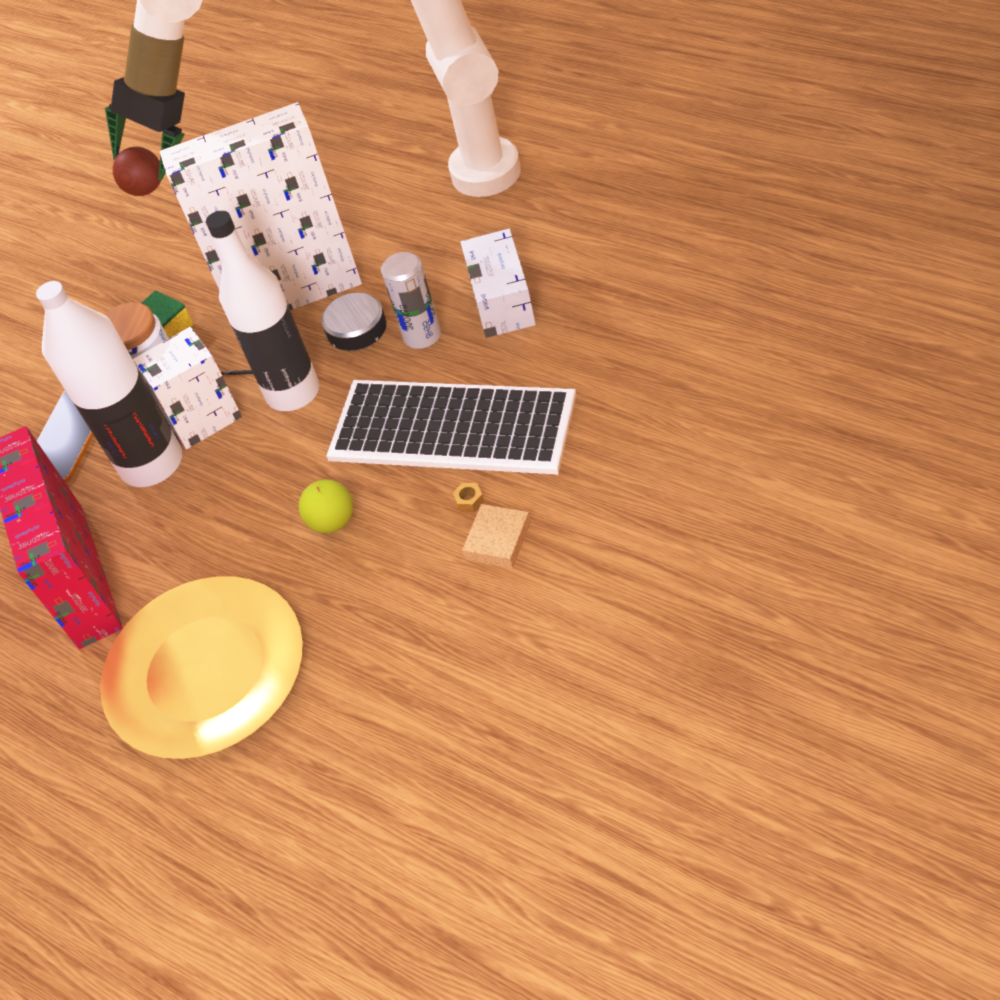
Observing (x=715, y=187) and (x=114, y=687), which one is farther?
(x=715, y=187)

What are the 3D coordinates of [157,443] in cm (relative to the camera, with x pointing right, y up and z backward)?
(-43.6, 7.2, -171.1)

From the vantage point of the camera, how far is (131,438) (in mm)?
1678

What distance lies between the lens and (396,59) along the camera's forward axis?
2238mm

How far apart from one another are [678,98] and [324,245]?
24.08 inches

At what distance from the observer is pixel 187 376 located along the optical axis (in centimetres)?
170.1

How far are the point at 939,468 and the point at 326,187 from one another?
857mm

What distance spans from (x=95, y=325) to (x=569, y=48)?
992mm

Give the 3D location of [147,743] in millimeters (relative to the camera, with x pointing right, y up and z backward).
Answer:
(-392, -271, -1496)

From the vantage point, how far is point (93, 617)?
157.9 cm

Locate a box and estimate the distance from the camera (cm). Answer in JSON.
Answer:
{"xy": [188, 387], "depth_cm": 171.3}

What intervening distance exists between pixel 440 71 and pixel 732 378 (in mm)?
585

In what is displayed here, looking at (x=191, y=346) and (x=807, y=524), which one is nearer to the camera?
(x=807, y=524)

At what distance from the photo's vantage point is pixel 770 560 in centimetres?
151.9

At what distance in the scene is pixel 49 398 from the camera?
188.2 centimetres

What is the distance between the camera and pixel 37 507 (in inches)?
60.32

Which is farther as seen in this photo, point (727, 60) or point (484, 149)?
point (727, 60)

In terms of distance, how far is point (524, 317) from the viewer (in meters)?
1.792
